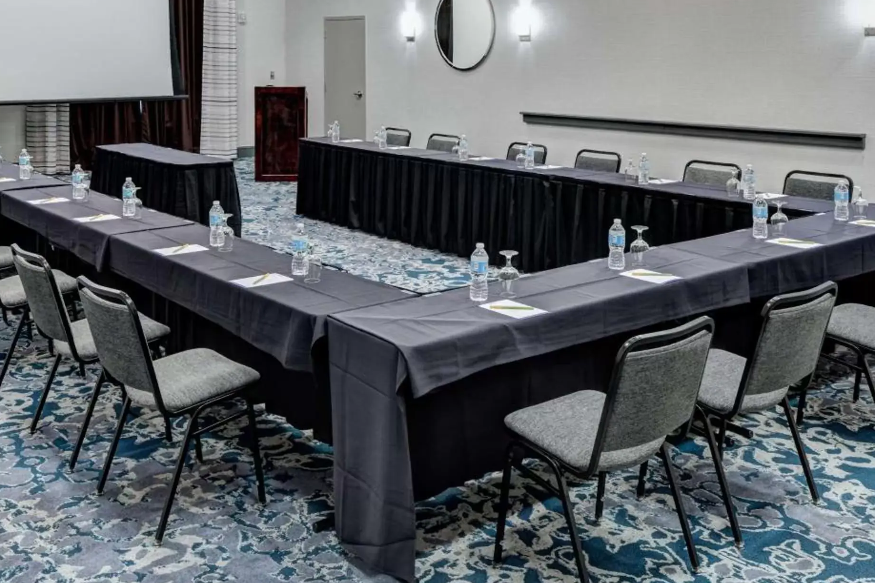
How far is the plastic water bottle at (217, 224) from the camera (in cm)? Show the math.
Edge pixels: (219, 201), (215, 247)
Physical span ≈ 21.3 cm
Span in the image = √((219 − 215)² + (247 − 201)²) = 46 px
Focal length ≈ 980 px
Distance from the camera = focal length × physical span ÷ span in the image = 980 × 21.3 ÷ 46 = 453.8 cm
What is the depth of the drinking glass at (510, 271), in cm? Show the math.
Edge pixels: (510, 249), (507, 297)
Physical span ≈ 18.1 cm
Span in the image = √((510 − 507)² + (297 − 249)²) = 48 px
Distance from the camera = focal length × physical span ÷ span in the image = 980 × 18.1 ÷ 48 = 369.5 cm
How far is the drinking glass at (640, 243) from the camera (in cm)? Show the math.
Edge pixels: (641, 225), (637, 267)
Physical span ≈ 17.8 cm
Span in the image = √((641 − 637)² + (267 − 225)²) = 42 px
Distance from the camera = focal length × physical span ÷ span in the image = 980 × 17.8 ÷ 42 = 415.3 cm
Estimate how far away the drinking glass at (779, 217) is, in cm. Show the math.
Edge pixels: (781, 197), (776, 239)
Physical span ≈ 20.7 cm
Span in the image = √((781 − 776)² + (239 − 197)²) = 42 px
Distance from the camera = focal length × physical span ÷ span in the image = 980 × 20.7 ÷ 42 = 483.0 cm
